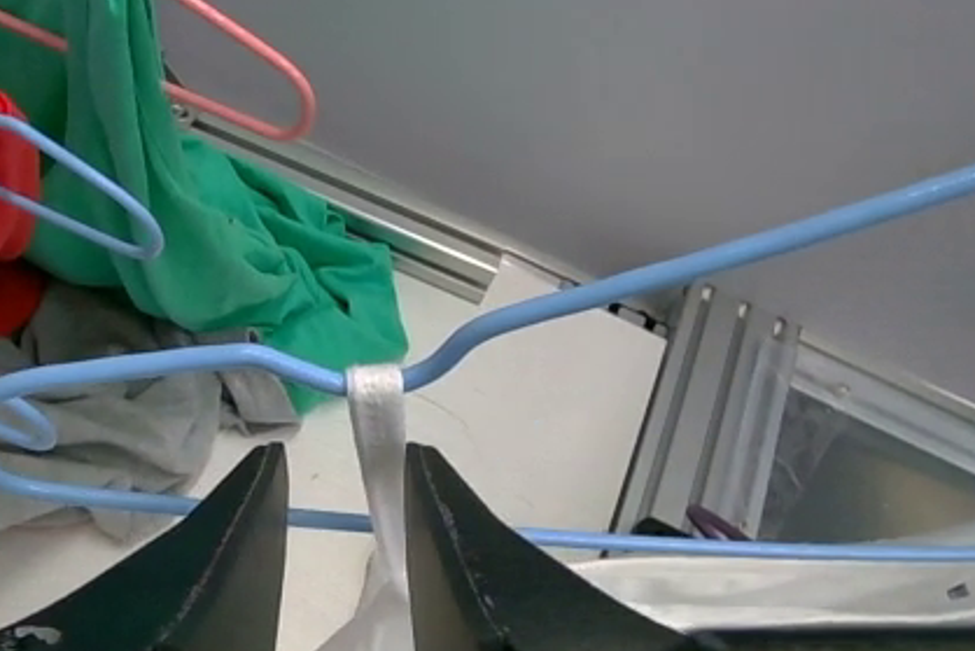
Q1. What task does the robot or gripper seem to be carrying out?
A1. Handling clothes on hangers

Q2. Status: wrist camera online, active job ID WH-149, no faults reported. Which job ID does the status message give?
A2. WH-149

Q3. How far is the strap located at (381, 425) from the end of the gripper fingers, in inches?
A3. Close to 0.4 in.

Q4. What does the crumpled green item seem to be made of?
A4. It seems to be made of soft fabric.

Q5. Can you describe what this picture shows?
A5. A dark two-fingered gripper is at a white strap looped over a blue hanger, with pink and blue hangers, green and grey fabric, and metal framing around it.

